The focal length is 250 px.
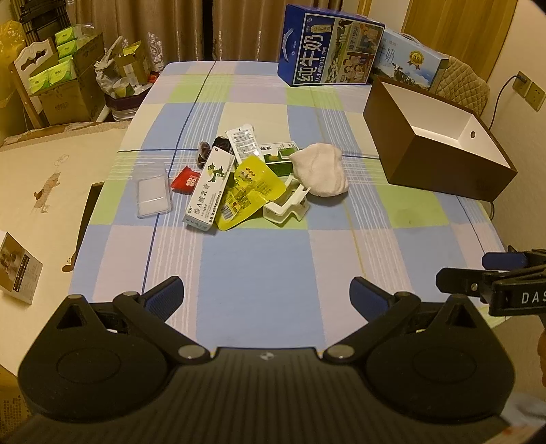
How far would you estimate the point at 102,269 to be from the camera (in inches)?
11.56

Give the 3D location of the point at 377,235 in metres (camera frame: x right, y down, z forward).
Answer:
(0.173, 0.029, 0.371)

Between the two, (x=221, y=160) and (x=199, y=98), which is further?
(x=199, y=98)

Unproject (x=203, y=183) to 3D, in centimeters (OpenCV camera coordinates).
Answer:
(-8.8, -4.7, 34.5)

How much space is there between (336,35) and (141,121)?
529 millimetres

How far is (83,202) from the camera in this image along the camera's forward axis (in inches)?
26.69

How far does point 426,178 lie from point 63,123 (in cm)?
146.6

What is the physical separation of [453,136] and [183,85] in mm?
787

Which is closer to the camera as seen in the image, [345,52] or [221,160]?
[221,160]

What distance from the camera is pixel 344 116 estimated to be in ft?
1.86

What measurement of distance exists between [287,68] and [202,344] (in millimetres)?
663

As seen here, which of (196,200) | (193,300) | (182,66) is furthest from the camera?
(182,66)

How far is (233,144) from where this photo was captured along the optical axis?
397mm

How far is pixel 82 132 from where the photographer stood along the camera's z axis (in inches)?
34.82

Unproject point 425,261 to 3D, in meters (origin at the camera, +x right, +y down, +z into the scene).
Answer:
(0.253, 0.071, 0.347)

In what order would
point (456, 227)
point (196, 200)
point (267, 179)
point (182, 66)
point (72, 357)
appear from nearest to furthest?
point (72, 357) → point (196, 200) → point (267, 179) → point (456, 227) → point (182, 66)

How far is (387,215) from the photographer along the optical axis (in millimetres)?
398

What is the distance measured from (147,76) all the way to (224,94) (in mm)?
766

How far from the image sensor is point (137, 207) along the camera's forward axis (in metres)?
0.36

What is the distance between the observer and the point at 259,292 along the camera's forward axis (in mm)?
304

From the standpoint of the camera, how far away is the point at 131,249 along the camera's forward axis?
320 mm

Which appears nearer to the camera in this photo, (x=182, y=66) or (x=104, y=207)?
(x=104, y=207)

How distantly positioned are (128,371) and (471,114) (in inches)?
32.97
